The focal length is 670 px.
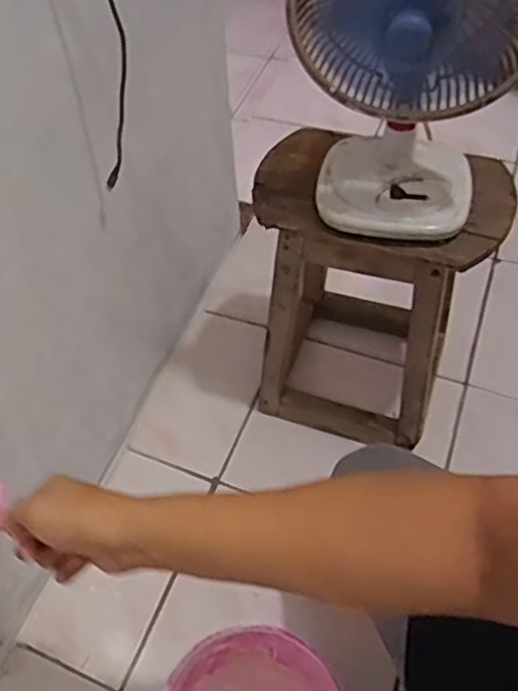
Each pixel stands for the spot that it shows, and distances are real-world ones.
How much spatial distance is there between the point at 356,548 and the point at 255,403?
0.630 metres

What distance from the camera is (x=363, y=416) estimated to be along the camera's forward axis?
1.030 metres

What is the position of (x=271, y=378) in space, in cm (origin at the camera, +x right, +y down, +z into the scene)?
(1.6, 4.6, 101.9)

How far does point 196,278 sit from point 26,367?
0.534m

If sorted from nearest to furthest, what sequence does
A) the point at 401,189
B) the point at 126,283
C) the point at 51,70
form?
the point at 51,70 < the point at 401,189 < the point at 126,283

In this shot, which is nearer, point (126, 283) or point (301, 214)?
point (301, 214)

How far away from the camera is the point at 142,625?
0.915 meters

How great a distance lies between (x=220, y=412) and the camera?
3.638 ft

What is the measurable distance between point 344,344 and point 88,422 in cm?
47.3

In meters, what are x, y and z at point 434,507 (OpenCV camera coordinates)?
(0.107, 0.099, 0.437)

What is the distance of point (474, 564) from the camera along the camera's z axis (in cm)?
43.5

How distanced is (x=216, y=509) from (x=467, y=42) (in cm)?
47.8

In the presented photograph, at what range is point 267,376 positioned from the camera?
101.9 centimetres

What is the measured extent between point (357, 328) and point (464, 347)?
0.174 meters

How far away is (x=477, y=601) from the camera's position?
0.444 meters

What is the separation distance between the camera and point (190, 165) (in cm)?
101.1

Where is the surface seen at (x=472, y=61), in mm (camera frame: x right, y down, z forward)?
(202, -273, 639)

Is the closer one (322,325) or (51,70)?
(51,70)

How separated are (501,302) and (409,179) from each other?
0.506 metres

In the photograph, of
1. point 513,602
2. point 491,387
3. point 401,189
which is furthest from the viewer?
point 491,387

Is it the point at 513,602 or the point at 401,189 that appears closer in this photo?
the point at 513,602

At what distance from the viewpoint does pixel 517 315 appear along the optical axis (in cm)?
117.8

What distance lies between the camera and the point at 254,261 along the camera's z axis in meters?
1.254
